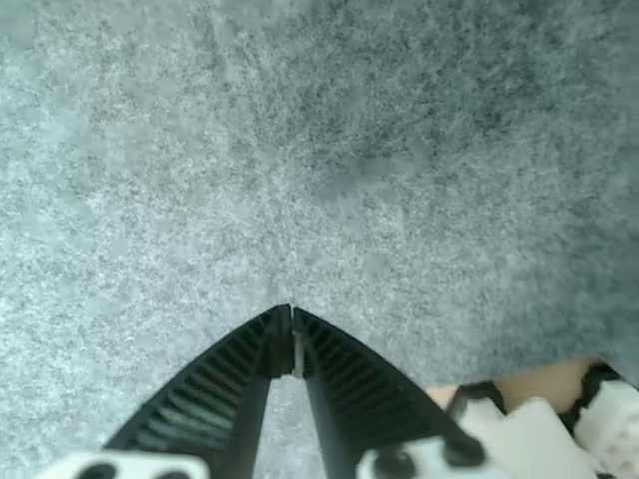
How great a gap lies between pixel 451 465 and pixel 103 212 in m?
0.150

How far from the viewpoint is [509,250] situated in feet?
0.560

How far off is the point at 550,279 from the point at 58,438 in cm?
22.8

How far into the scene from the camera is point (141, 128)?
16.0 centimetres

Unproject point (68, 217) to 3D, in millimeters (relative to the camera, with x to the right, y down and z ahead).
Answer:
(-95, -9, 173)

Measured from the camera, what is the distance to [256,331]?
0.394 ft

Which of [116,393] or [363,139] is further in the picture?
[116,393]

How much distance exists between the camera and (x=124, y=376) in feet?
0.651

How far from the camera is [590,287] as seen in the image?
17.5cm

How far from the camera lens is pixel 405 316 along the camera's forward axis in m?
0.179

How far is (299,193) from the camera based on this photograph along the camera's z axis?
0.165m

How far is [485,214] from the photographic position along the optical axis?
0.545 feet

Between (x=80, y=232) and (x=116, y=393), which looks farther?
(x=116, y=393)

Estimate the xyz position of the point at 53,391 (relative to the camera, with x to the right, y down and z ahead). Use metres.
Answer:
(-0.118, 0.068, 0.203)

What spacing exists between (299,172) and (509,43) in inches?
3.17

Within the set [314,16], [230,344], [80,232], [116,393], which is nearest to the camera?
[230,344]

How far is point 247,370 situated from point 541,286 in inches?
4.97

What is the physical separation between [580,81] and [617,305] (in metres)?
0.088

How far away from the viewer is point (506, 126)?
15.5 centimetres

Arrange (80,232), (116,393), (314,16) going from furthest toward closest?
(116,393), (80,232), (314,16)

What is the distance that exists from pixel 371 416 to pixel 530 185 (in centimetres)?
11.3

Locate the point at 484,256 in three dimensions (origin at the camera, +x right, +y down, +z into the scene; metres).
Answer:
(0.064, 0.006, 0.171)
